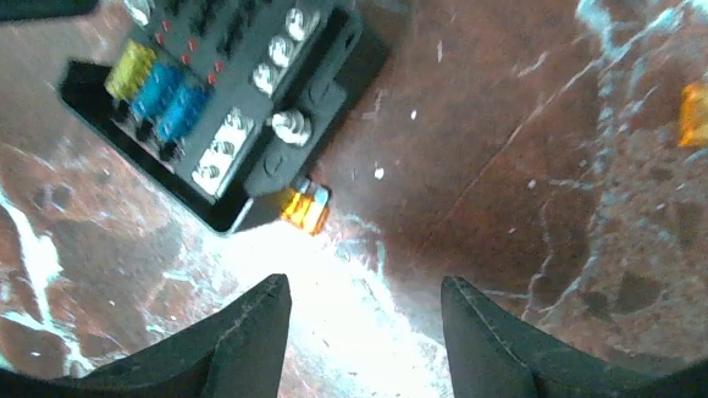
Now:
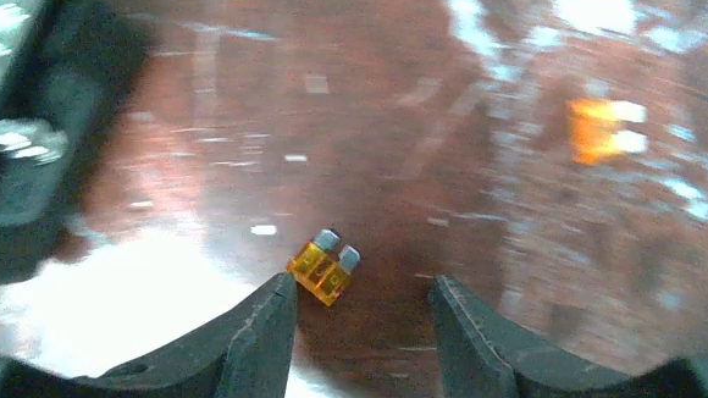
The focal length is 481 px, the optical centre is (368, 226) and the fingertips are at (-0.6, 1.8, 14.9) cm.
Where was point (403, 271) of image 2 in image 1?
[496, 225]
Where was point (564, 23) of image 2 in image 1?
[688, 7]
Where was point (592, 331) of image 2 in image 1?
[665, 304]
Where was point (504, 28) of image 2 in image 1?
[625, 10]
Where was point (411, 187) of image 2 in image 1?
[512, 151]
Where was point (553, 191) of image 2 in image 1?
[649, 168]
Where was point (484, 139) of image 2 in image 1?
[586, 113]
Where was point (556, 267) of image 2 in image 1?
[638, 240]
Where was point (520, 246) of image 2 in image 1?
[607, 215]
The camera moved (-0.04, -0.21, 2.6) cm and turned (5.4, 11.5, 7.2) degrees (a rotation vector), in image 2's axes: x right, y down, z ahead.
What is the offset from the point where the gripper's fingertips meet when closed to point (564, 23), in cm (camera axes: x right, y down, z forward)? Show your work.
Same point in image 1: (688, 7)
Lens distortion: small
With the camera's turn undone = (688, 7) rotated by (-5.4, -11.5, -7.2) degrees = (533, 50)
Shift in x = 533 − 564 = -31 px
Pixels from centre = 533 − 368 = 165 px
Depth = (focal length × move right − pixels from centre × move ahead) / shift = (481 × (-0.04) − 165 × 2.6) / (-31) = (-19.24 − 429) / (-31) = -448.24 / (-31) = 14.5 cm
Right of the camera = (x − centre x) × depth / focal length = (564 − 368) × 14.5 / 481 = 5.9 cm
Down from the camera = (y − centre y) × depth / focal length = (23 − 226) × 14.5 / 481 = -6.1 cm
Offset = (right, down, depth) − fingertips = (5.9, -6.1, 14.5) − (-0.6, 1.8, 14.9) = (6.5, -7.9, -0.4) cm
Between the fingers? no
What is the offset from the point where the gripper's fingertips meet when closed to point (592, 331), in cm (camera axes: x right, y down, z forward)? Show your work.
Same point in image 1: (665, 304)
Lens distortion: small
With the camera's turn undone = (665, 304) rotated by (-5.4, -11.5, -7.2) degrees = (558, 312)
Shift in x = 558 − 592 = -34 px
Pixels from centre = 558 − 368 = 190 px
Depth = (focal length × move right − pixels from centre × move ahead) / shift = (481 × (-0.04) − 190 × 2.6) / (-34) = (-19.24 − 494) / (-34) = -513.24 / (-34) = 15.1 cm
Right of the camera = (x − centre x) × depth / focal length = (592 − 368) × 15.1 / 481 = 7.0 cm
Down from the camera = (y − centre y) × depth / focal length = (331 − 226) × 15.1 / 481 = 3.3 cm
Offset = (right, down, depth) − fingertips = (7.0, 3.3, 15.1) − (-0.6, 1.8, 14.9) = (7.6, 1.5, 0.2) cm
Between the fingers? no
